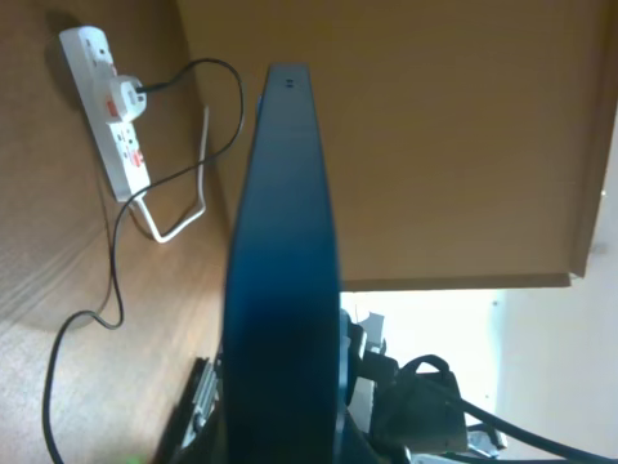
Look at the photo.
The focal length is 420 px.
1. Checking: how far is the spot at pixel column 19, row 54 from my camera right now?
about 38.7 centimetres
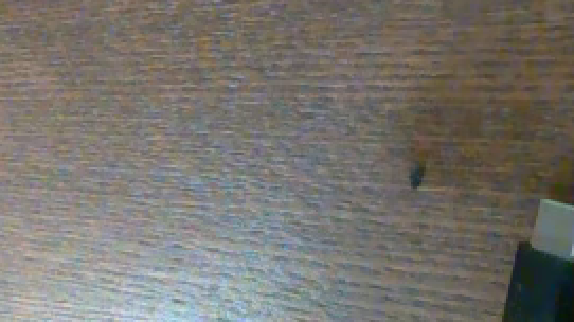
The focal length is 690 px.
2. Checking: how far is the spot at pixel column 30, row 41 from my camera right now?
about 15.3 centimetres
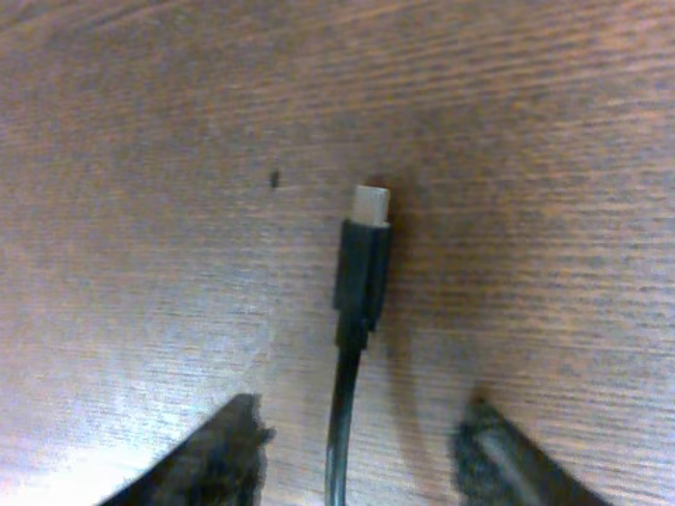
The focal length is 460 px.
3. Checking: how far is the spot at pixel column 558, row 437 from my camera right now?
about 8.7 centimetres
